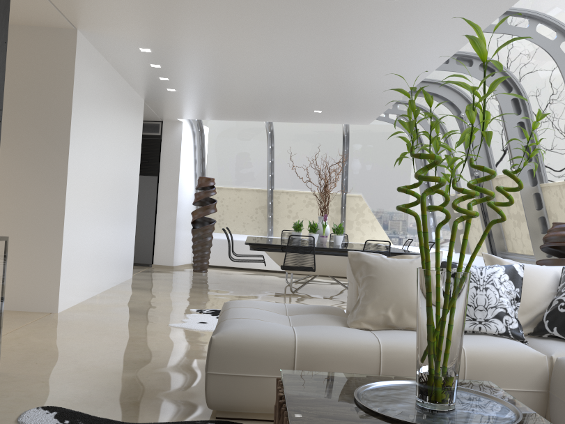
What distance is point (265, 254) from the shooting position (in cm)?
1278

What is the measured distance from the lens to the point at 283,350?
10.7ft

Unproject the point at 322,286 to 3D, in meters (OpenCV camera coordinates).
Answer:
(0.70, 1.28, 10.70)

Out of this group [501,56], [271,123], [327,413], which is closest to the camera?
[327,413]

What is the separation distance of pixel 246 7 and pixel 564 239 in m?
3.35

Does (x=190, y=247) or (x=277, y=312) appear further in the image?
(x=190, y=247)

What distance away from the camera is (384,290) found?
3718 mm

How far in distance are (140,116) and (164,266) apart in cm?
345

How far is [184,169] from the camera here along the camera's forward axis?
1243 cm

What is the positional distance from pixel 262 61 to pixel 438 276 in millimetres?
5304

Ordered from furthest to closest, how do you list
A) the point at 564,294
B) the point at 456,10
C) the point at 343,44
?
the point at 343,44, the point at 456,10, the point at 564,294

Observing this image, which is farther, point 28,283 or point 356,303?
point 28,283

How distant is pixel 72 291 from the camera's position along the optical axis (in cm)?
672

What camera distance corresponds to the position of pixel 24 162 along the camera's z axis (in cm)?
627

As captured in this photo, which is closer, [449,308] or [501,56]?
[449,308]

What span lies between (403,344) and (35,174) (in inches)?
175

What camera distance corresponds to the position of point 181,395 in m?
3.70

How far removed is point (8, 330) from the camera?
528 cm

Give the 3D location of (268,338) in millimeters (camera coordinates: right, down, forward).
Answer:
(-74, 676, 3300)

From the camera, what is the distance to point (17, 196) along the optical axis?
627cm

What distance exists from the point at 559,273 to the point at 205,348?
2.74m

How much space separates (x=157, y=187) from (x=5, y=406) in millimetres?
9128

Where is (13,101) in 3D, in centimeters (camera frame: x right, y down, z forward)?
(-273, -112, 628)
